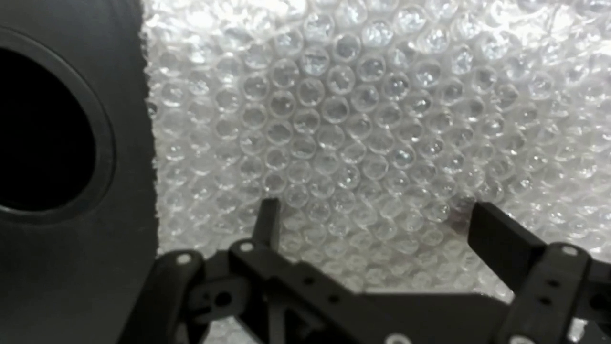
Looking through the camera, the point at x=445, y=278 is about 168 mm away.
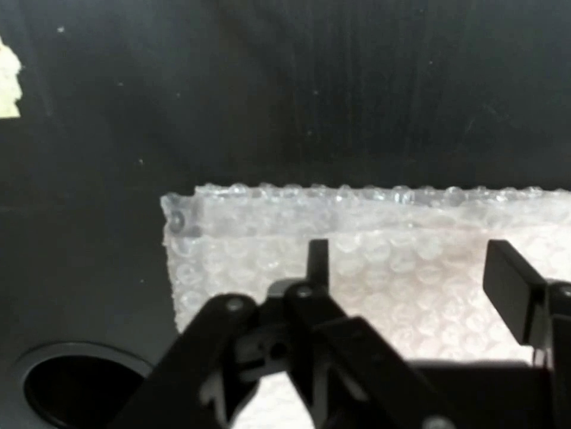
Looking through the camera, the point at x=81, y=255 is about 198 mm away.
